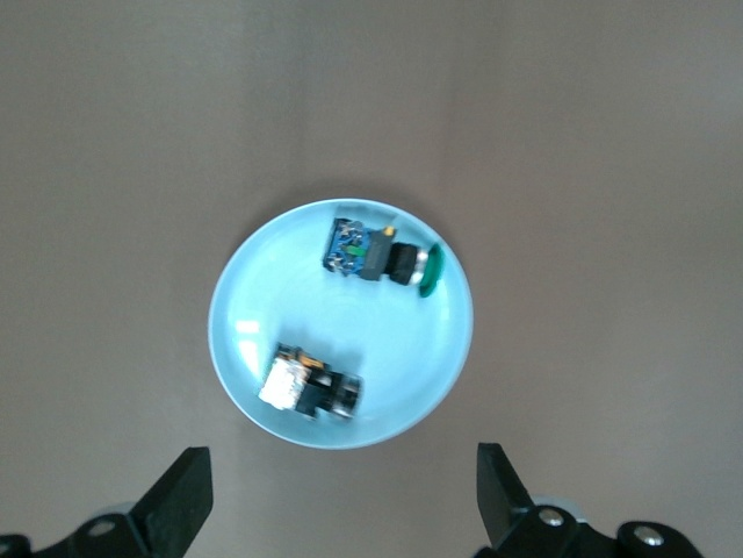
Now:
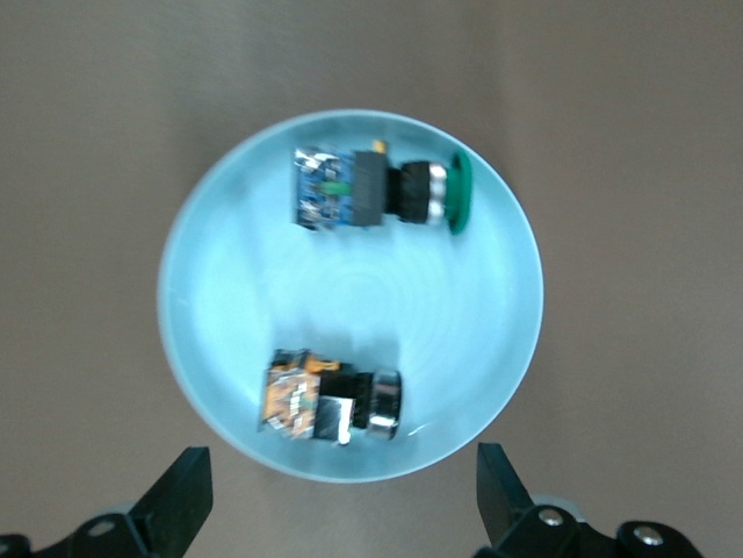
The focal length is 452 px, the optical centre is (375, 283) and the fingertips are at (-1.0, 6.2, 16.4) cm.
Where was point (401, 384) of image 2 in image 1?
[360, 386]
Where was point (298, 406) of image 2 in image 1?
[290, 386]
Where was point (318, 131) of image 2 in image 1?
[350, 208]
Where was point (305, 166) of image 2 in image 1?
[341, 233]
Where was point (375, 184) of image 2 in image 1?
[382, 254]
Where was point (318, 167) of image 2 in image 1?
[348, 235]
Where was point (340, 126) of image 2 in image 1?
[366, 209]
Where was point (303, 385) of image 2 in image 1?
[296, 373]
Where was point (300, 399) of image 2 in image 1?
[292, 382]
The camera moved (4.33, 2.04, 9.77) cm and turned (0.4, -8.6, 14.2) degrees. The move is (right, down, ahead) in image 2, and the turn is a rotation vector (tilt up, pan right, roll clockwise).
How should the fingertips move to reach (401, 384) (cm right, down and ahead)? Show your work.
Match in image 1: (360, 386)
Lens distortion: small
Corrected for the turn = (360, 386) rotated by (-0.4, 8.6, -14.2) degrees = (454, 382)
Parallax in x = 454 − 401 = 53 px
Pixels from centre = 454 − 375 = 79 px
Depth = (focal length × move right − pixels from centre × move ahead) / parallax = (452 × 4.33 − 79 × 9.77) / 53 = (1957.16 − 771.83) / 53 = 1185.33 / 53 = 22.4 cm
Right of the camera = (x − centre x) × depth / focal length = (401 − 375) × 22.4 / 452 = 1.3 cm
Down from the camera = (y − centre y) × depth / focal length = (384 − 283) × 22.4 / 452 = 5.0 cm
Offset = (right, down, depth) − fingertips = (1.3, 5.0, 22.4) − (-1.0, 6.2, 16.4) = (2.3, -1.2, 6.0) cm
Would the fingertips close on that exact spot? no
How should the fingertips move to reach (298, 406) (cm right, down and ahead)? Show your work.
Match in image 1: (290, 386)
Lens distortion: small
Corrected for the turn = (290, 386) rotated by (-0.4, 8.6, -14.2) degrees = (386, 397)
Parallax in x = 386 − 298 = 88 px
Pixels from centre = 386 − 375 = 11 px
Depth = (focal length × move right − pixels from centre × move ahead) / parallax = (452 × 4.33 − 11 × 9.77) / 88 = (1957.16 − 107.47) / 88 = 1849.69 / 88 = 21.0 cm
Right of the camera = (x − centre x) × depth / focal length = (298 − 375) × 21.0 / 452 = -3.6 cm
Down from the camera = (y − centre y) × depth / focal length = (406 − 283) × 21.0 / 452 = 5.7 cm
Offset = (right, down, depth) − fingertips = (-3.6, 5.7, 21.0) − (-1.0, 6.2, 16.4) = (-2.6, -0.5, 4.6) cm
Would the fingertips close on that exact spot? no
